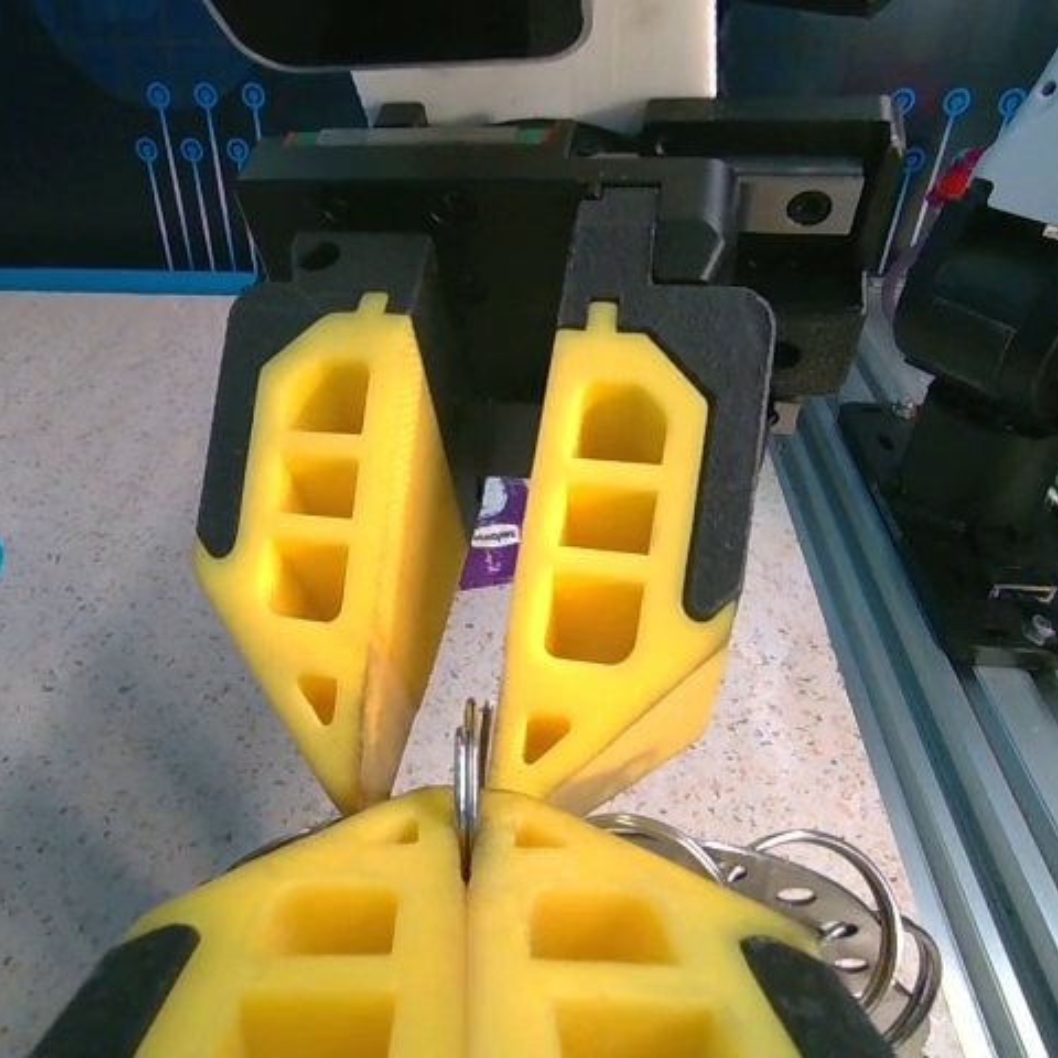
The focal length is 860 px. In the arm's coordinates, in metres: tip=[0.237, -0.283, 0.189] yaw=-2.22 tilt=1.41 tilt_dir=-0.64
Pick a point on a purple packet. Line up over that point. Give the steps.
Purple packet: pixel (497, 527)
Spot straight below the gripper: below the image
Offset right in the image ≈ 0.006 m
Offset up in the image ≈ 0.265 m
Image right, in the arm's axes = (cos(yaw), sin(yaw)) = (cos(-2.22), sin(-2.22)) = (-0.605, -0.797)
Image up, in the arm's axes = (-sin(yaw), cos(yaw)) = (0.797, -0.605)
Move = offset right × image right + offset up × image up = 0.006 × (-0.605, -0.797) + 0.265 × (0.797, -0.605) = (0.208, -0.165) m
New position = tip + move = (0.237, -0.283) + (0.208, -0.165) = (0.445, -0.448) m
Distance to move = √(0.208² + (-0.165)²) = 0.265 m
Lined up to begin with (within 0.02 m)? 0.265 ≥ 0.02, so no
